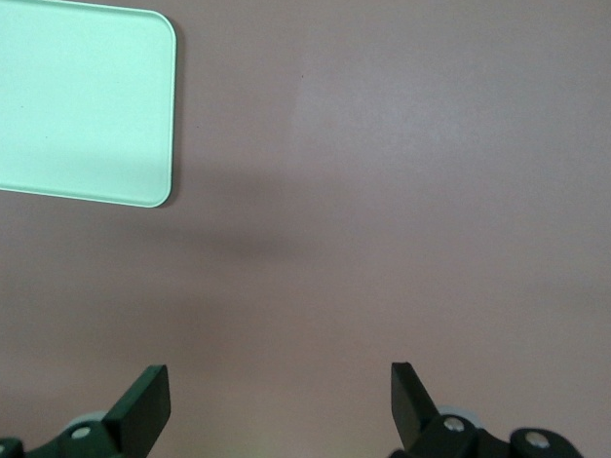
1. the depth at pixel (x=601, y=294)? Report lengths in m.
0.557
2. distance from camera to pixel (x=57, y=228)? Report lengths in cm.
58.2
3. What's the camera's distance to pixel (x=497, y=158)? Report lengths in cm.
52.3
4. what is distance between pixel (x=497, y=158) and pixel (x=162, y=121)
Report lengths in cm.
47.4
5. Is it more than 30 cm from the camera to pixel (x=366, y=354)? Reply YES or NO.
YES
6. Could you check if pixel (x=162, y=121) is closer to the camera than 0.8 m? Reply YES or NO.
YES
